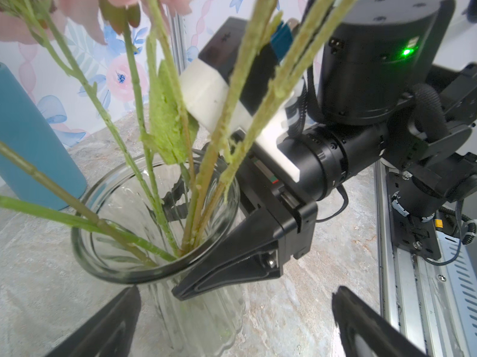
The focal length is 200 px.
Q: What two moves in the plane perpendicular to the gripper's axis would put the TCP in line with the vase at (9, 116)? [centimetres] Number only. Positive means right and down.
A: -30.5, -4.0
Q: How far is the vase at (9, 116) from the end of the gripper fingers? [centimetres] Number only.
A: 38.2
